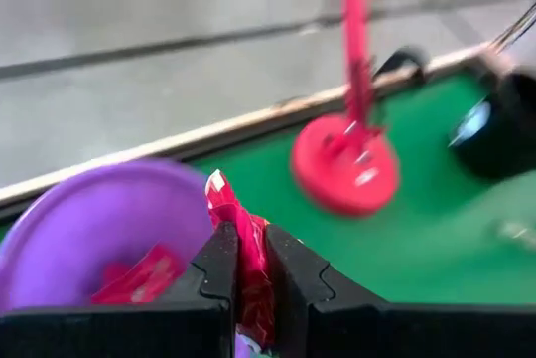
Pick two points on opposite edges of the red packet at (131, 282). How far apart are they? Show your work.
Real size ≈ 8.3 cm
Opposite edges: (92, 299), (181, 261)
Apparent size = √((181 - 92)² + (299 - 261)²) = 97 px
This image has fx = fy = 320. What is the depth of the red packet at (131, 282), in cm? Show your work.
Depth = focal length · real size / apparent size = 320 · 8.3 / 97 = 27.4 cm
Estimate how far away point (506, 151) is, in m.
0.440
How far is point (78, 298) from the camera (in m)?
0.283
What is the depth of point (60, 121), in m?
1.345
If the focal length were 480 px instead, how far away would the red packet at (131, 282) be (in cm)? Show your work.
Depth = focal length · real size / apparent size = 480 · 8.3 / 97 = 41.1 cm
